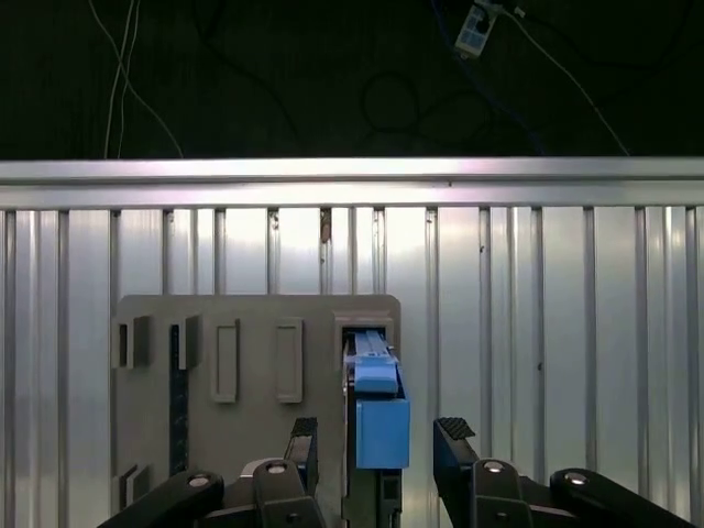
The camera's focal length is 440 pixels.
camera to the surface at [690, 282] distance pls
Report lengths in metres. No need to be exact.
Around 0.33 m.
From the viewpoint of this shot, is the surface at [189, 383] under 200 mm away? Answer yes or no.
No.
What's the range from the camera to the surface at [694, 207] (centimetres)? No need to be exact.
Around 33 cm.
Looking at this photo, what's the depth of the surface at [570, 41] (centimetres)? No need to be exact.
Around 117 cm.
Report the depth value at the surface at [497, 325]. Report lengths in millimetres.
Around 329 mm.
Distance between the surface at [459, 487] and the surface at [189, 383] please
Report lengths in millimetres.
Around 251 mm.
